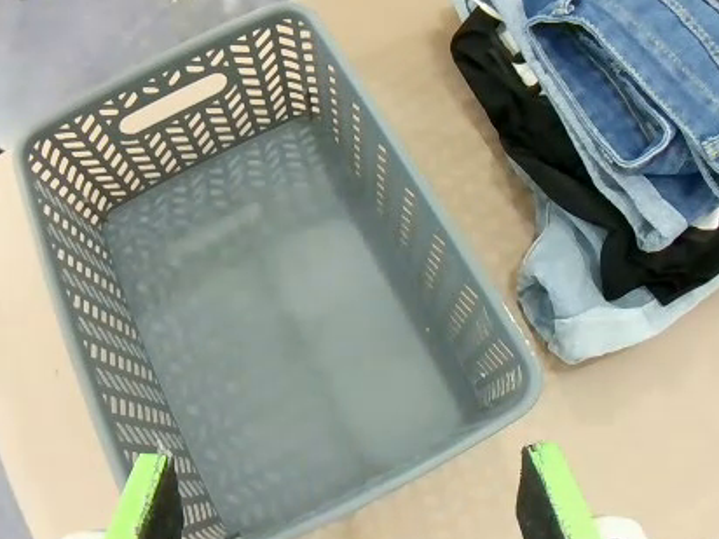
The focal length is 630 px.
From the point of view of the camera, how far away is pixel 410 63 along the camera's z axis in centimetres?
52.9

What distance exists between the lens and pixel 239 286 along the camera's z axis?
1.521 ft

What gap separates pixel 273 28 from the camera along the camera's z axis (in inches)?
16.16

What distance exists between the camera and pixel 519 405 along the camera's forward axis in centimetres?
30.6

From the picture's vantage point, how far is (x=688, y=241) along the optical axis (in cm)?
42.0

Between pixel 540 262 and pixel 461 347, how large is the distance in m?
0.080

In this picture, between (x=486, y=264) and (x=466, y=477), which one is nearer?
(x=466, y=477)

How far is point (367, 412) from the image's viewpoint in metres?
0.429

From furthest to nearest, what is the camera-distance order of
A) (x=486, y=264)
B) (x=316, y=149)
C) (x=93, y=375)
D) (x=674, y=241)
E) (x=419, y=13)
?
(x=419, y=13) > (x=316, y=149) > (x=486, y=264) > (x=674, y=241) > (x=93, y=375)

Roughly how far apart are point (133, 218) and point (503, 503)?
35.6cm

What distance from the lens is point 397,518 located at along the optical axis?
0.409 m

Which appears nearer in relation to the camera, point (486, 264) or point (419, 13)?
point (486, 264)

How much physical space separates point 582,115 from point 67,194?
0.366 metres

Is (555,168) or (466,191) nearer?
(555,168)

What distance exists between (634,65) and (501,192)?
15.2 centimetres

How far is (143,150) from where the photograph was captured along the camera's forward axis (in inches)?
17.82

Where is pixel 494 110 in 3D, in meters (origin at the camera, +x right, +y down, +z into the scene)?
(0.104, -0.121, 0.466)

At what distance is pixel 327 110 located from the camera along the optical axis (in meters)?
0.470

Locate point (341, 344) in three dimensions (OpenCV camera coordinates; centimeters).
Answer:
(-1.3, 5.3, 44.5)

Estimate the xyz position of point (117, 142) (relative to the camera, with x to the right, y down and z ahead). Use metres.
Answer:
(-0.175, -0.093, 0.430)

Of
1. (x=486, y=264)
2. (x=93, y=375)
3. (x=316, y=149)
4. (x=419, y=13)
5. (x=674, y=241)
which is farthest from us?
(x=419, y=13)

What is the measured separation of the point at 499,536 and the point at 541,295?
0.171 m

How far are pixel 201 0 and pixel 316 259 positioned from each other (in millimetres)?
1532
